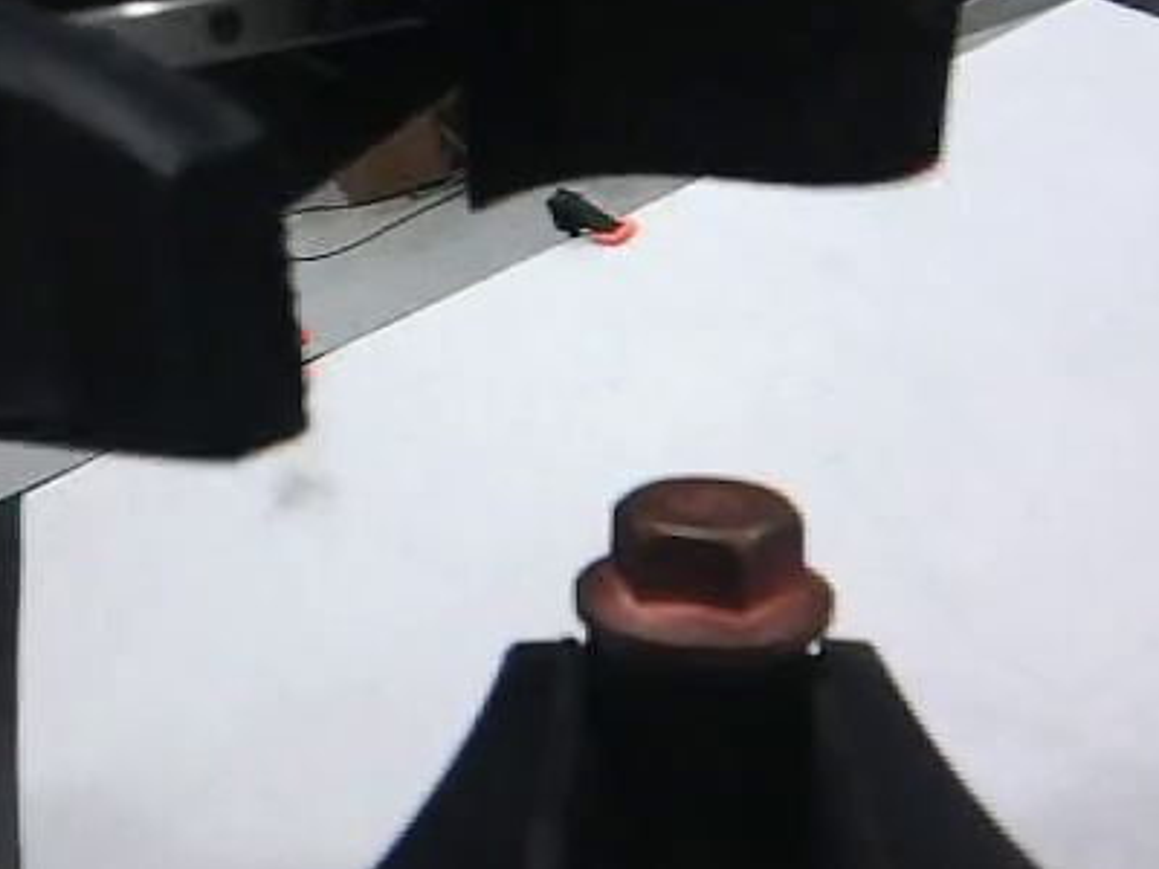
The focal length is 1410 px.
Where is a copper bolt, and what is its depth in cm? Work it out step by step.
Position in the image: (708, 574)
Opposite edges: (704, 479), (704, 653)
Size in the image = 653 - 479 = 174 px
Actual size ≈ 1.3 cm
Distance from the camera = focal length · actual size / size in the image = 1410 · 1.3 / 174 = 10.5 cm
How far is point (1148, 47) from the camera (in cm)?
69.5
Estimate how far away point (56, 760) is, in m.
0.518
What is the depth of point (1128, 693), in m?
0.411
